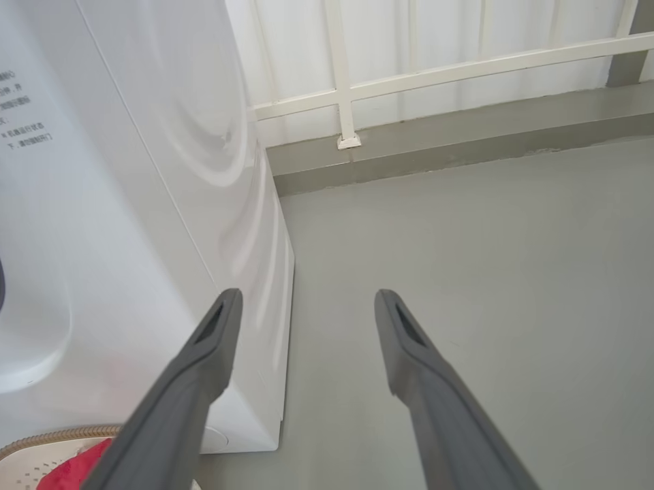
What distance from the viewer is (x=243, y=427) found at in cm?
38.6

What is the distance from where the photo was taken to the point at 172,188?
24.8cm

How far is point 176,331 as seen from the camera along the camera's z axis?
26.9 cm

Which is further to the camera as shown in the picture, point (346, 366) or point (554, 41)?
point (554, 41)

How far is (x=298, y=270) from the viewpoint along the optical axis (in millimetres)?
724

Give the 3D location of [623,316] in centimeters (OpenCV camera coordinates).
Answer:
(44.4, 10.8, 52.7)

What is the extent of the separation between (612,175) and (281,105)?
0.821 meters

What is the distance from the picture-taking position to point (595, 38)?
92.8cm

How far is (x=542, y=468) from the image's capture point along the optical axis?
396 millimetres

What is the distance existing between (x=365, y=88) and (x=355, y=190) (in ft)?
0.922

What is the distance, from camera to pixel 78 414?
0.367 metres

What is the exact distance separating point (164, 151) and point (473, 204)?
72.2 cm

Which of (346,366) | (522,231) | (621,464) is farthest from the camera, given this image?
(522,231)

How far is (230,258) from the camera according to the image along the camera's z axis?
35.2 cm

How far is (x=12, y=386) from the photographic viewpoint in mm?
331

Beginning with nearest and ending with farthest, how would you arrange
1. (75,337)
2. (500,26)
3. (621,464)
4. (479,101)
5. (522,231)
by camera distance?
(75,337), (621,464), (522,231), (500,26), (479,101)

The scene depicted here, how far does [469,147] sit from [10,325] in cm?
99.1

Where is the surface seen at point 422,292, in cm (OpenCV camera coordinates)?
(17.2, 8.8, 62.6)

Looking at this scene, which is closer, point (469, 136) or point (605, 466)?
point (605, 466)

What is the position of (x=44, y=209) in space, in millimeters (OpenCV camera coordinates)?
(-178, -22, 192)

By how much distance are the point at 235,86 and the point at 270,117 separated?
529mm

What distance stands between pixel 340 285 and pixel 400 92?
68.8cm

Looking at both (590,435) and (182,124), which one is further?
(590,435)
